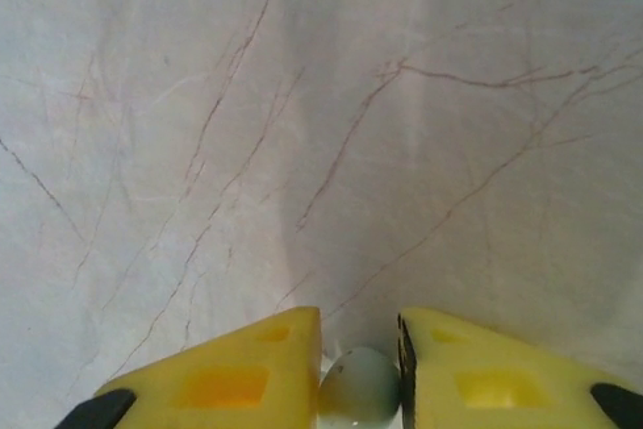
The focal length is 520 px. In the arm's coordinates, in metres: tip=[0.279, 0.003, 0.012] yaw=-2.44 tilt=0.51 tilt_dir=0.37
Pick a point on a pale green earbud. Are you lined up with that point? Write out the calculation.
Pale green earbud: pixel (359, 390)
Spot straight below the gripper: (372, 319)
Offset right in the picture: about 0.001 m
Offset up in the picture: about -0.008 m
Picture right, in the arm's axes = (cos(yaw), sin(yaw)) = (cos(-2.44), sin(-2.44)) = (-0.764, -0.645)
Picture up, in the arm's axes = (-sin(yaw), cos(yaw)) = (0.645, -0.764)
Move = offset right * picture right + offset up * picture up = 0.001 * (-0.764, -0.645) + (-0.008) * (0.645, -0.764) = (-0.006, 0.005) m
Target = tip + move = (0.279, 0.003) + (-0.006, 0.005) = (0.273, 0.008) m
Distance to move = sqrt((-0.006)^2 + 0.005^2) = 0.008 m
Lined up (within 0.02 m)? 0.008 < 0.02, so yes
